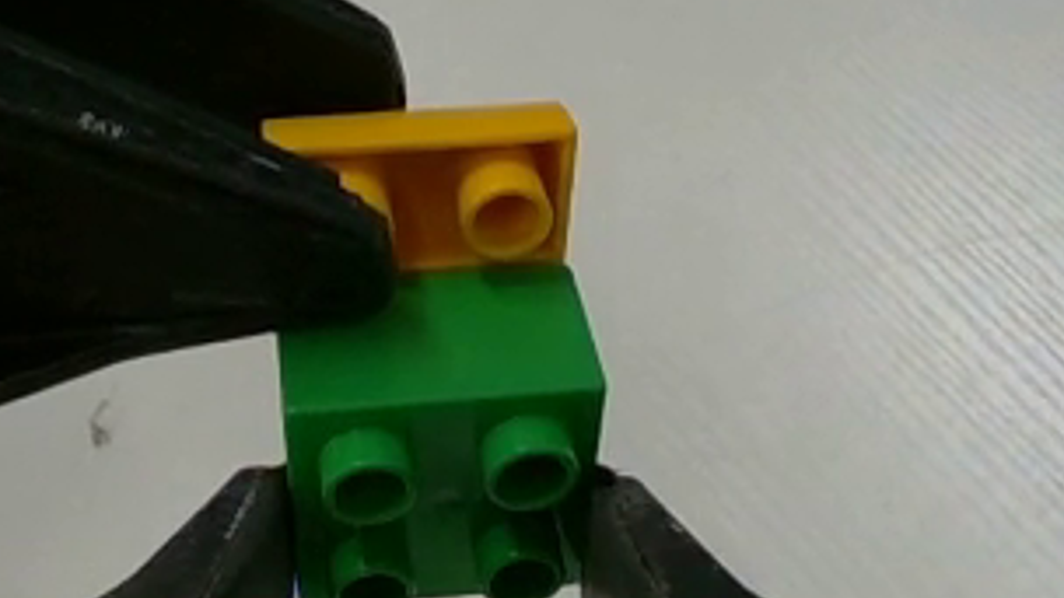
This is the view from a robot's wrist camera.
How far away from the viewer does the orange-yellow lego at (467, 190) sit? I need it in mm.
139 mm
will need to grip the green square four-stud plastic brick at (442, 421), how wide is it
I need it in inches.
1.2 in
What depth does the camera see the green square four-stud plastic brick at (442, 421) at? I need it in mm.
135 mm
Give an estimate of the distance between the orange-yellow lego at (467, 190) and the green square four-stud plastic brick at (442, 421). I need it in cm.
2.3 cm
